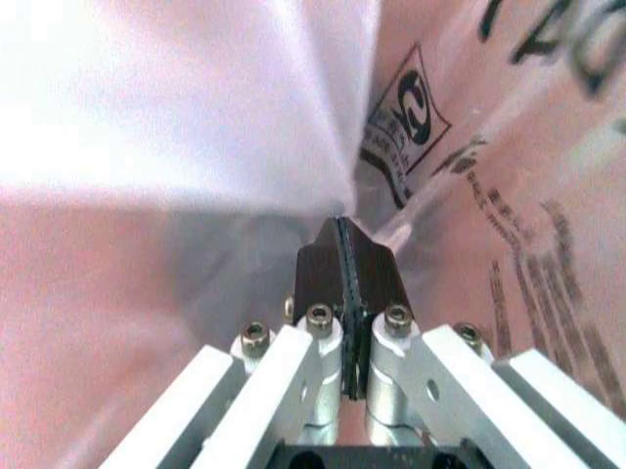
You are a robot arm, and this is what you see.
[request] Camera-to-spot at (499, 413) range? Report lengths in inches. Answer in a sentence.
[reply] The range from the camera to the spot at (499, 413) is 2.3 in.
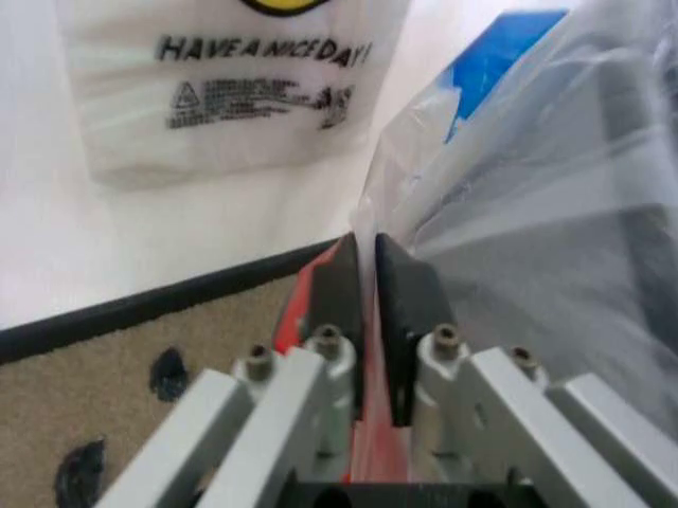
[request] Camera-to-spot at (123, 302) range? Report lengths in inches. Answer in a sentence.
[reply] The range from the camera to the spot at (123, 302) is 17.9 in.
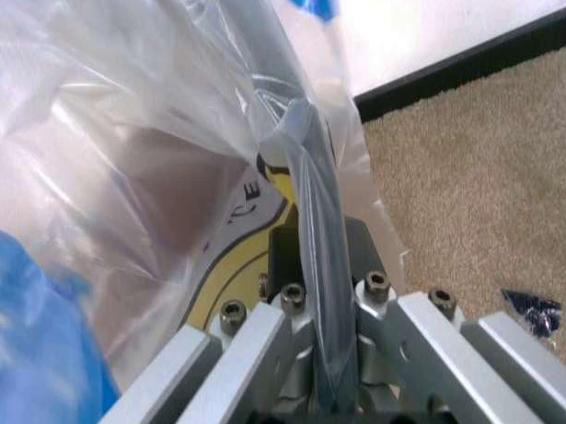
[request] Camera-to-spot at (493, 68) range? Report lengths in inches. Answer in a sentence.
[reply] The range from the camera to the spot at (493, 68) is 18.3 in.
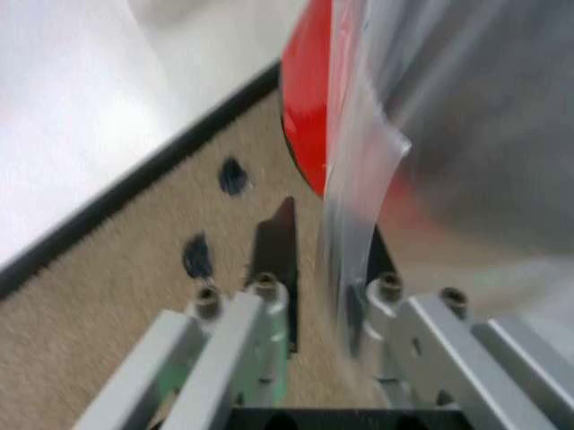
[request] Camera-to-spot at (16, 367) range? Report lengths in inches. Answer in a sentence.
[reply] The range from the camera to the spot at (16, 367) is 18.3 in.
